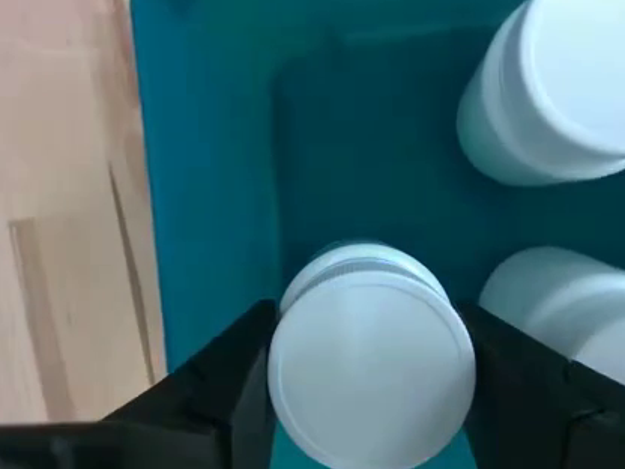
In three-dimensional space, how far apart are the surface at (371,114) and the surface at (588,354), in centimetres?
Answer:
9.9
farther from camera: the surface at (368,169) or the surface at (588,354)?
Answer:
surface at (368,169)
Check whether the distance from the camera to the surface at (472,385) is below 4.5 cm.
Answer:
No
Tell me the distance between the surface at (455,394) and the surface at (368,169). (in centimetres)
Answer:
9.1
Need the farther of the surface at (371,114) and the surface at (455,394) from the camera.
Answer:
surface at (371,114)
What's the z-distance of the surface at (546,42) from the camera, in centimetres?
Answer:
8.1
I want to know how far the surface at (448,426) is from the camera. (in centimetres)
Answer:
8.4
